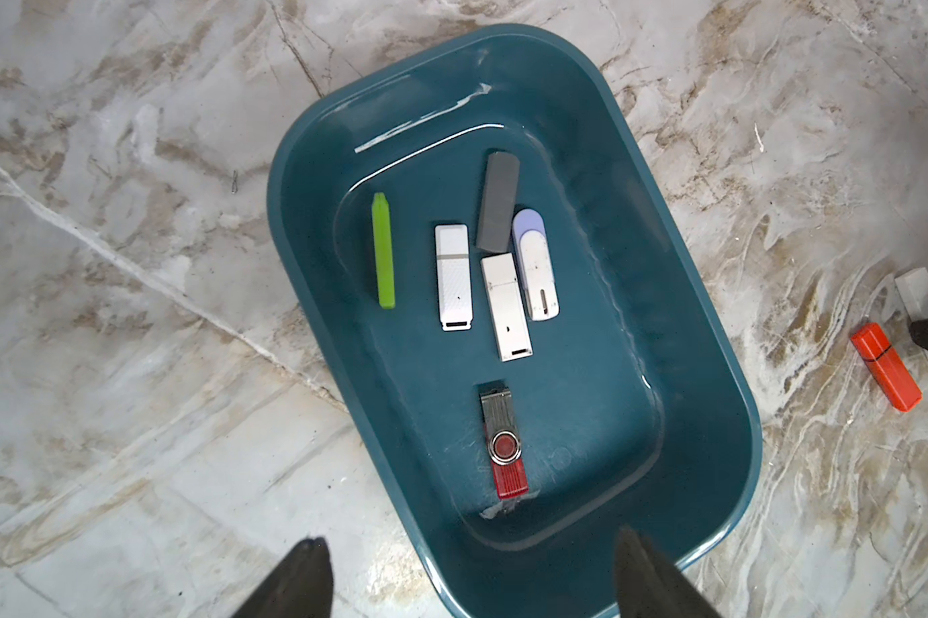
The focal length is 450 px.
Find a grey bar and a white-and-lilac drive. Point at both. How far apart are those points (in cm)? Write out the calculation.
Grey bar: at (500, 201), depth: about 25.7 cm
White-and-lilac drive: at (534, 265), depth: about 25.6 cm
Gap across the image: about 3.9 cm
Depth gap = 25.7 - 25.6 = 0.1 cm
Straight-line distance = sqrt(gap across the image^2 + depth gap^2) = sqrt(3.9^2 + 0.1^2) = 3.9 cm
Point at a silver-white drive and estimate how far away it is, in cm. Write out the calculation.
Position in the image: (507, 305)
Opposite edges: (495, 256), (517, 357)
Size in the image = sqrt((517 - 495)^2 + (357 - 256)^2) = 103 px
Real size: about 5.5 cm
Depth = focal length * real size / size in the image = 450 * 5.5 / 103 = 24.0 cm
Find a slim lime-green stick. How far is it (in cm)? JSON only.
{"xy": [383, 251], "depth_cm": 23.7}
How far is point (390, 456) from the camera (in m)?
0.19
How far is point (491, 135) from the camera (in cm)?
26.3
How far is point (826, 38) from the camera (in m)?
0.30
